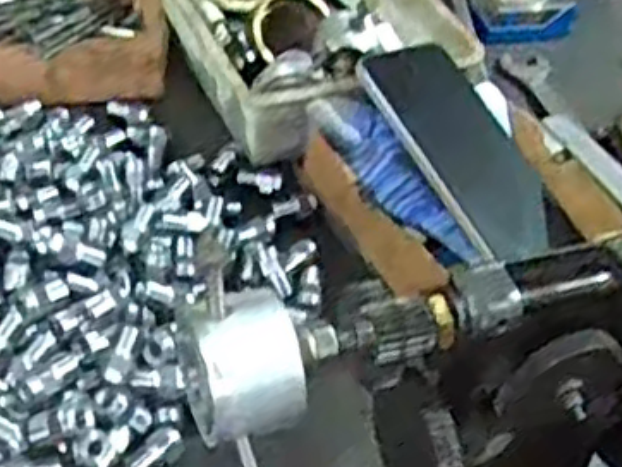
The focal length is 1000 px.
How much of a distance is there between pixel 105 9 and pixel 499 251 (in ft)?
1.121

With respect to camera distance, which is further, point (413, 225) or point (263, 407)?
point (413, 225)

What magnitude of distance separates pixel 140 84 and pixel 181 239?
6.52 inches

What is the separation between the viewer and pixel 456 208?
0.568 metres

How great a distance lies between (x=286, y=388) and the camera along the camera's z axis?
30.7 centimetres

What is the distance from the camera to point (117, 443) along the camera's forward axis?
459mm

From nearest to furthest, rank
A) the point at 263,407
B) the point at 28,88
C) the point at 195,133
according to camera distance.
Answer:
the point at 263,407 < the point at 28,88 < the point at 195,133

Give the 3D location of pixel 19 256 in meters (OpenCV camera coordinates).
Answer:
(-0.145, 0.011, 0.490)

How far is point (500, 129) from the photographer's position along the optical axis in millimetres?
627

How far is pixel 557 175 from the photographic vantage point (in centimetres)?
60.3

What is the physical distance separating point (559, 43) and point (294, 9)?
0.214 meters

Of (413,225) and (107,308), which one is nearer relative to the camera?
(107,308)

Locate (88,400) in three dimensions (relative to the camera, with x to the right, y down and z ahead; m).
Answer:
(-0.105, 0.079, 0.462)

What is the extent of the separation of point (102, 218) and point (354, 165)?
15.5 centimetres

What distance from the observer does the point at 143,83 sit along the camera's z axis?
0.673 m

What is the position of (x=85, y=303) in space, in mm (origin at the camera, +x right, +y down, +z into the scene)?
(-110, 34, 479)

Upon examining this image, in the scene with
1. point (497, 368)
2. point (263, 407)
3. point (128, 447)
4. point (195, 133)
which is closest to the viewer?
point (263, 407)

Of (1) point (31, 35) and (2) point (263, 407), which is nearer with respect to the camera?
(2) point (263, 407)

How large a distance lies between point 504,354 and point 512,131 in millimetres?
251

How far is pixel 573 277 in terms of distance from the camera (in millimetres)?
376

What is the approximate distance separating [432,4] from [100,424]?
0.384 metres

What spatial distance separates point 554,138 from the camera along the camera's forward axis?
684 millimetres

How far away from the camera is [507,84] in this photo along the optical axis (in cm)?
75.1
